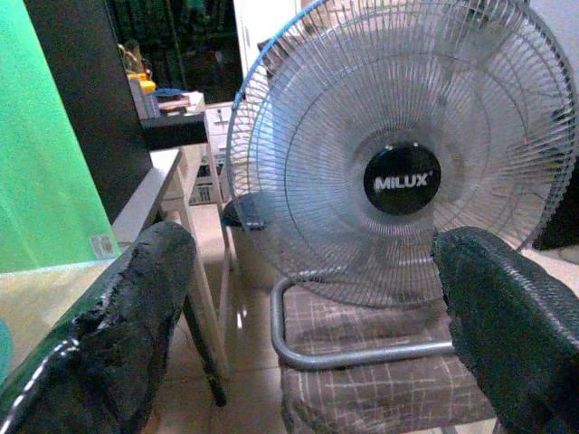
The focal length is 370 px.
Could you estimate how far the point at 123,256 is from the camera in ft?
0.254

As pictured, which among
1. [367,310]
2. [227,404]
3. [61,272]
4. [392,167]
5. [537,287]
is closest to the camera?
[537,287]

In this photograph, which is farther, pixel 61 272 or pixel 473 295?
pixel 61 272

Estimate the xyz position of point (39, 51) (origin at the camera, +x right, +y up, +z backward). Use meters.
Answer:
(-0.192, 0.127, -0.284)

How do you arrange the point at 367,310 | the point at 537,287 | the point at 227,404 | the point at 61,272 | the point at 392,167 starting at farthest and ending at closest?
the point at 227,404 → the point at 367,310 → the point at 392,167 → the point at 61,272 → the point at 537,287

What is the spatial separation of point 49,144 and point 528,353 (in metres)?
0.369

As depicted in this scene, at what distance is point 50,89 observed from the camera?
0.297 meters

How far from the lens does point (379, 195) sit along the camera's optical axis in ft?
1.450

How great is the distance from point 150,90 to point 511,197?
705mm

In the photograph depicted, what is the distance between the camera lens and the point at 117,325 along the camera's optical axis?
6.3 centimetres

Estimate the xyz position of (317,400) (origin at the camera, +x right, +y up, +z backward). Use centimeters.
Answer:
(4.5, -26.9, -53.1)

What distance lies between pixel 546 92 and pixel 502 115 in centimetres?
5.1

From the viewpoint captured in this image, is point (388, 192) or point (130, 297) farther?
point (388, 192)

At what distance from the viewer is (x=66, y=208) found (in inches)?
13.89

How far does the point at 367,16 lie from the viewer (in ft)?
1.302

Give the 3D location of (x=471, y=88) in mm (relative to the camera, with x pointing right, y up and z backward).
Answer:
(209, 143, -409)

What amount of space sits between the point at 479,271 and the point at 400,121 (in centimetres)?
37.4

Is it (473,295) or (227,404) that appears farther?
(227,404)

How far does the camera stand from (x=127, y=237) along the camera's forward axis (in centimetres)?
39.9

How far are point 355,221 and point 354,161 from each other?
0.079 m

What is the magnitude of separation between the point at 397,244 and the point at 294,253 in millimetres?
141

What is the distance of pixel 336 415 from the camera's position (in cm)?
53.5

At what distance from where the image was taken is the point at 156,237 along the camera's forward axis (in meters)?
0.087
